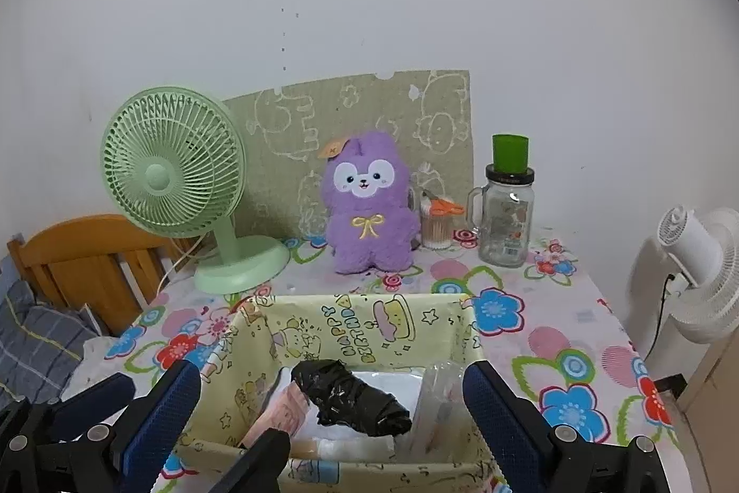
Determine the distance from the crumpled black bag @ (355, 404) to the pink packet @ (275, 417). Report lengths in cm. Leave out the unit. 6.5
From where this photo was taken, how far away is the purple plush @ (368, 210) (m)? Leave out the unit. 0.453
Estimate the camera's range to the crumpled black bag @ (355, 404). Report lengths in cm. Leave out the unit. 25.0
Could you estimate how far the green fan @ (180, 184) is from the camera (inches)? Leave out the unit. 14.3
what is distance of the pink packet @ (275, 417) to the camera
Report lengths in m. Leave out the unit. 0.242
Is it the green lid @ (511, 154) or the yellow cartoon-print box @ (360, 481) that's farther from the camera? green lid
